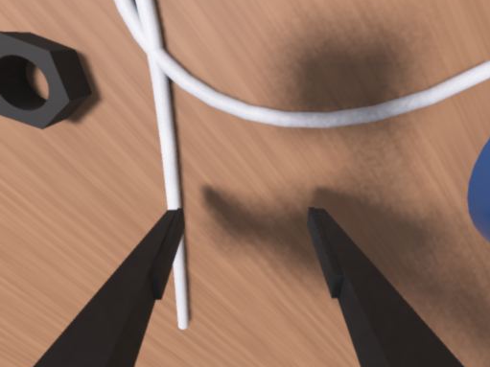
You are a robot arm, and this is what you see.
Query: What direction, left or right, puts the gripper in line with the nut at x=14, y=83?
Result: left
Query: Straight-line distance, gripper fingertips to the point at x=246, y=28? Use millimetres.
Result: roughly 77 mm
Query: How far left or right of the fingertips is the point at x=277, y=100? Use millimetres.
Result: right 14 mm
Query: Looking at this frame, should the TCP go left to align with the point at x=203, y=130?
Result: yes
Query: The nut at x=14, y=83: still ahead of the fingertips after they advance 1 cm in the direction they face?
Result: yes
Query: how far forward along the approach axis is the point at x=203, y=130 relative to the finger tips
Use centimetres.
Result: roughly 2.9 cm
